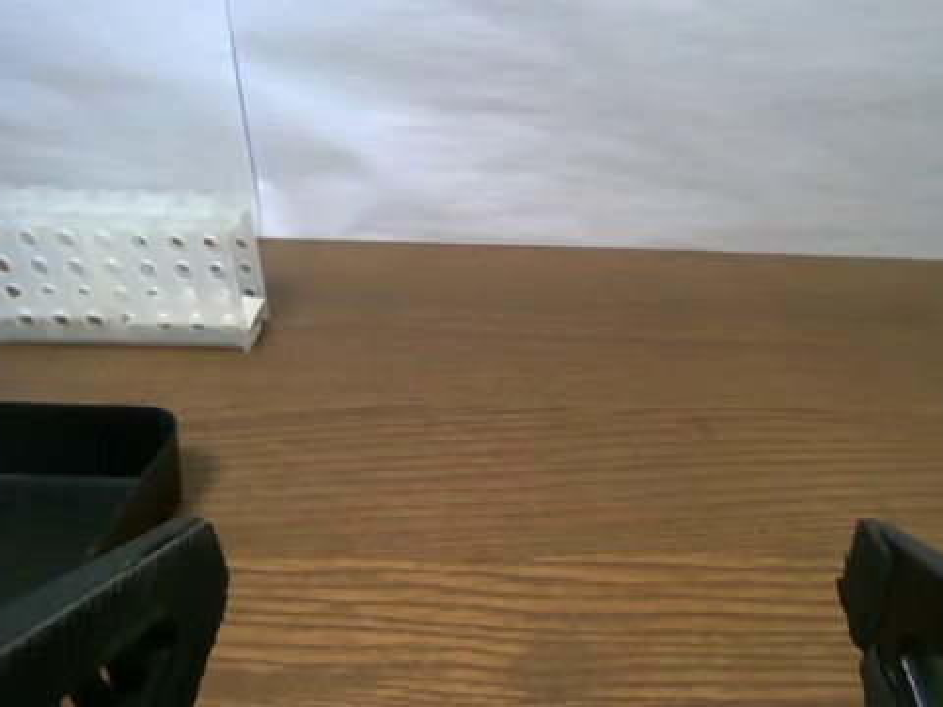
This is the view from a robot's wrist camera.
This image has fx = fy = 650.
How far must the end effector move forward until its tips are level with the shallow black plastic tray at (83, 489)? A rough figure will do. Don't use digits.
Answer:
One hundred seventy-nine millimetres
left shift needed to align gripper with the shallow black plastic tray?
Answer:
Yes
